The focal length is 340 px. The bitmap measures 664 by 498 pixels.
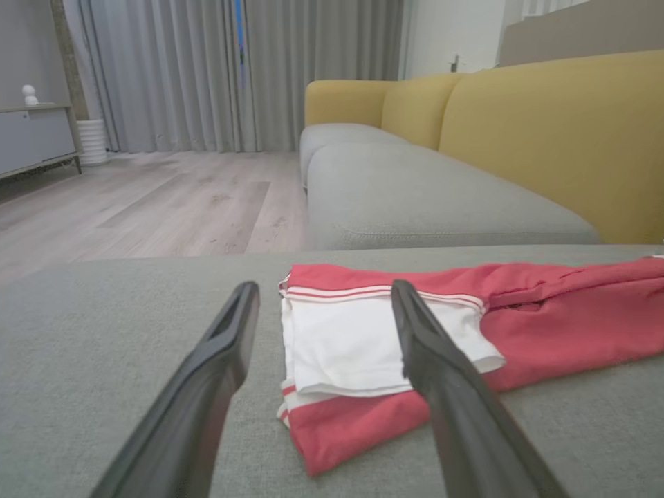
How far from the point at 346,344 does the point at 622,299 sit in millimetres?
228

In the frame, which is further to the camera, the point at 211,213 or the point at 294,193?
the point at 294,193

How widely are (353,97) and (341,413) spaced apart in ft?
9.015

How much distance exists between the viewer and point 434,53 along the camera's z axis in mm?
2495

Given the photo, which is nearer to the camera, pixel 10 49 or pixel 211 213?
pixel 211 213

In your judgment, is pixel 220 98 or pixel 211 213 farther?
pixel 220 98

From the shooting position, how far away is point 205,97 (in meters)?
3.339

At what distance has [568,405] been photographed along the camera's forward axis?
0.688 feet

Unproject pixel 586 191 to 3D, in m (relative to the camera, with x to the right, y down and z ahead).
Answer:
(0.570, -0.128, 0.760)

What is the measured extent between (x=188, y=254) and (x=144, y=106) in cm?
282.5

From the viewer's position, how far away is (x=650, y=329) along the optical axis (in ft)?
0.842

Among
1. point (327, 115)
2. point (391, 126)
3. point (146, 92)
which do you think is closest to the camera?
point (391, 126)

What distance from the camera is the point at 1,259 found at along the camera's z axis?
119.3 centimetres

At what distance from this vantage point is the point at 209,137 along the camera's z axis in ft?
11.477

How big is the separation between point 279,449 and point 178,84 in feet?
12.595

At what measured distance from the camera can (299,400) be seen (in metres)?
0.187

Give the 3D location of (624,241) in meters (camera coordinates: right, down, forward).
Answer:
(0.584, -0.015, 0.672)

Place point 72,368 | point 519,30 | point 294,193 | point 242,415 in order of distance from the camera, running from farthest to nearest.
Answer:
point 294,193
point 519,30
point 72,368
point 242,415

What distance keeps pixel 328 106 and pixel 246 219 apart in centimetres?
145.2

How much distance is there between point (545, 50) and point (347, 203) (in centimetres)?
123.8

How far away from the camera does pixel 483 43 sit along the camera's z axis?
1.803m

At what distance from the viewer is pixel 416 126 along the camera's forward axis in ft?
6.074

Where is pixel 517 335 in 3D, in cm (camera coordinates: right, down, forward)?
(13.9, 6.5, 25.2)
